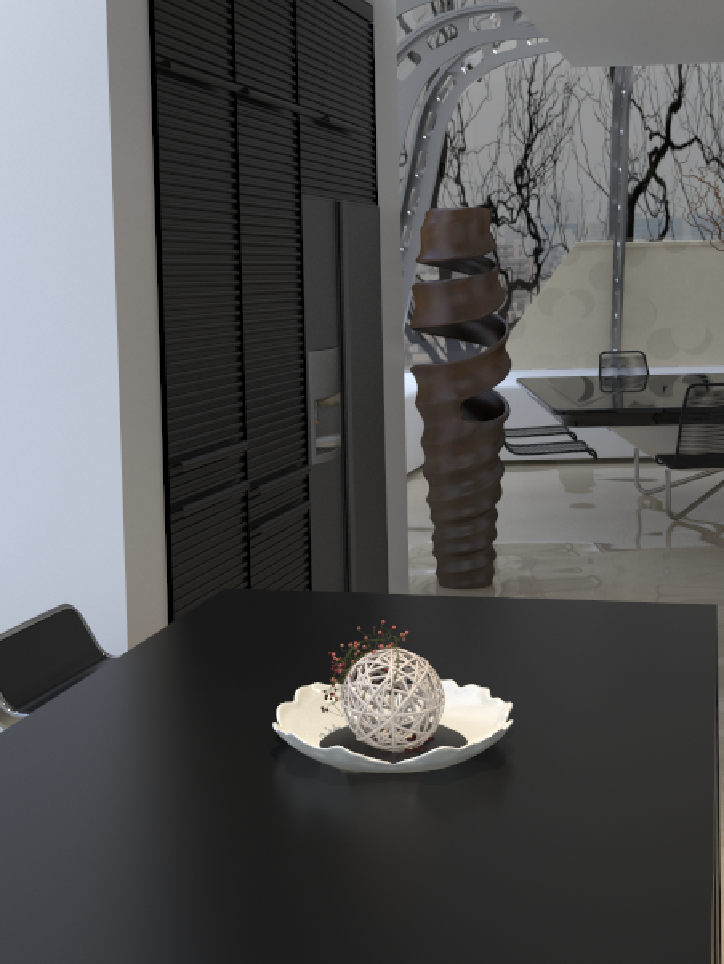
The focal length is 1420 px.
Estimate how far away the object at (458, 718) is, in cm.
197.7
